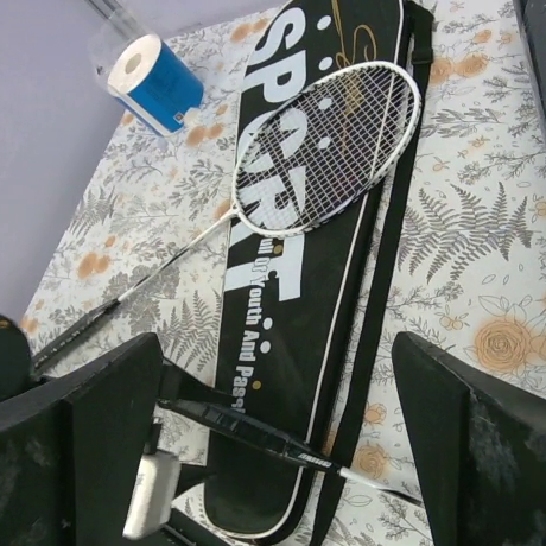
Reading the image line by line, starting at the top like a page of text, which of the black strap at pixel (347, 439) or the racket at pixel (334, 140) comes earlier?

the racket

Counting pixel rows from the top of the image, which of the racket at pixel (334, 140) or the black strap at pixel (347, 439) has the lower row index?

the racket

If the gripper moves right in the camera's view, relative to the black strap at pixel (347, 439) is it heading away from it or toward it?

toward it

